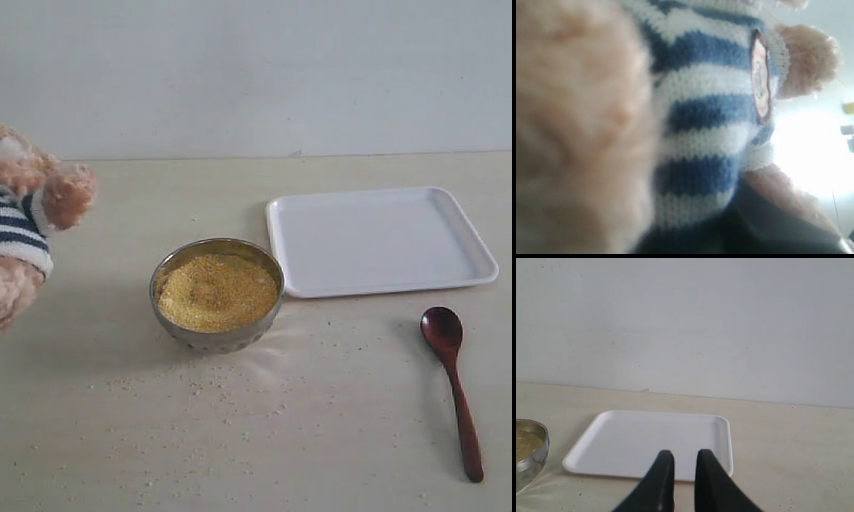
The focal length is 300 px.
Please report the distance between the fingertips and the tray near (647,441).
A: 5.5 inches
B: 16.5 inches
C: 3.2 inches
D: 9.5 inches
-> B: 16.5 inches
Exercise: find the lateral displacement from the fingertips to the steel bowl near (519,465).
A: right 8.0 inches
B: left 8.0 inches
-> B: left 8.0 inches
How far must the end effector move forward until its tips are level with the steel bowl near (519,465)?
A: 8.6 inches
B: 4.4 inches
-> A: 8.6 inches
